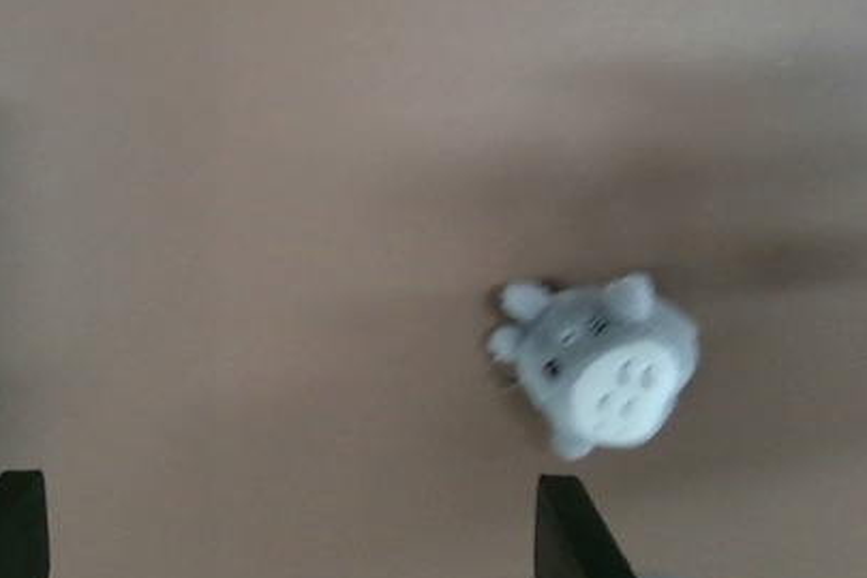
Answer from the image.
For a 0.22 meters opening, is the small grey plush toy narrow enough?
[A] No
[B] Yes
[B] Yes
